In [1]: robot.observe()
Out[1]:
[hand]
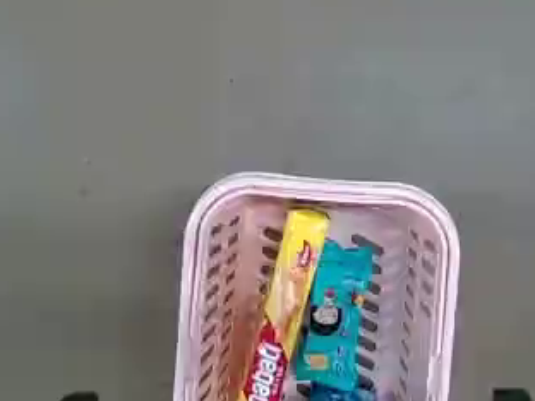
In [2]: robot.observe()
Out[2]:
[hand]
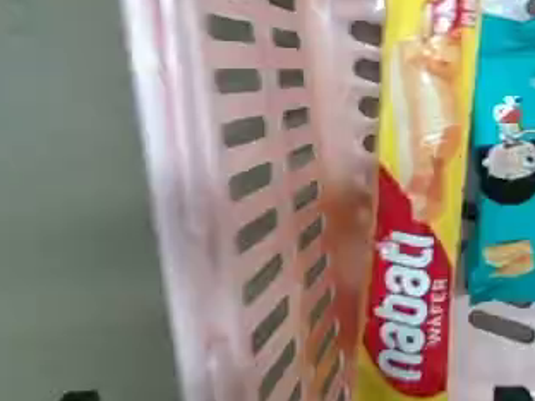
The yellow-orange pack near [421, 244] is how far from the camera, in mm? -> approximately 222 mm
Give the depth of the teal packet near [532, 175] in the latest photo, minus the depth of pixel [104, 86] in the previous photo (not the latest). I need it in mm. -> -374 mm
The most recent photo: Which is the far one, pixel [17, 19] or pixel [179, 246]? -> pixel [17, 19]
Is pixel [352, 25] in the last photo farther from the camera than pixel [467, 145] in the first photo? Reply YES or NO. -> NO
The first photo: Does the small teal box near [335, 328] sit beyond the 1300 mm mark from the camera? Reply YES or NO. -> NO
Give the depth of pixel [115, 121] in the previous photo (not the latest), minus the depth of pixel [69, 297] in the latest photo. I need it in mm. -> 273 mm
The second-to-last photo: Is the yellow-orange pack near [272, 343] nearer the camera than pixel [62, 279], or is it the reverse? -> the yellow-orange pack near [272, 343]
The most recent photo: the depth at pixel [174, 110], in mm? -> approximately 180 mm
